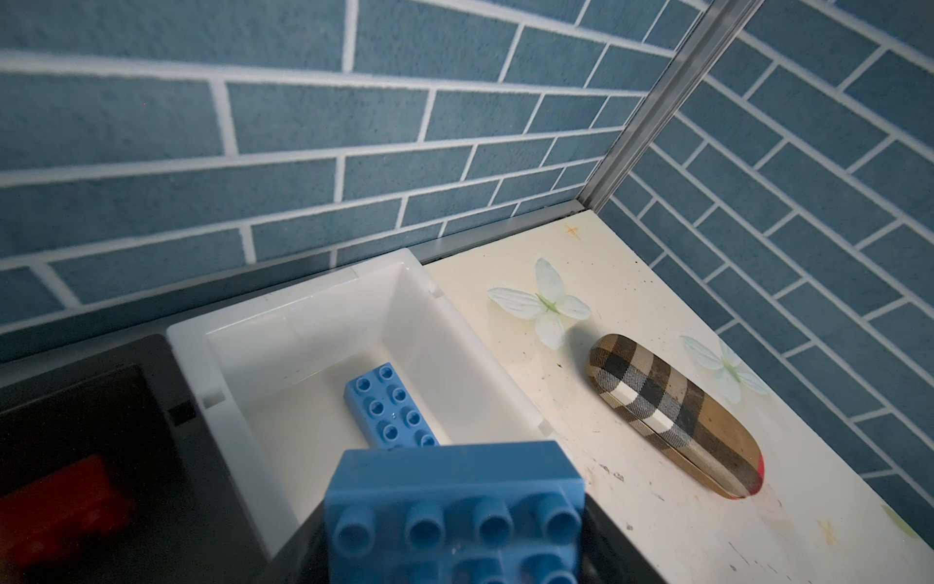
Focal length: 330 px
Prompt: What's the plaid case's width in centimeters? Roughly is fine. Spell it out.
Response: six centimetres

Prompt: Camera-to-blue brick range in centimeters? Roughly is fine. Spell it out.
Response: seven centimetres

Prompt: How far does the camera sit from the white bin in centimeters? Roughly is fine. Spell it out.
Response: seventeen centimetres

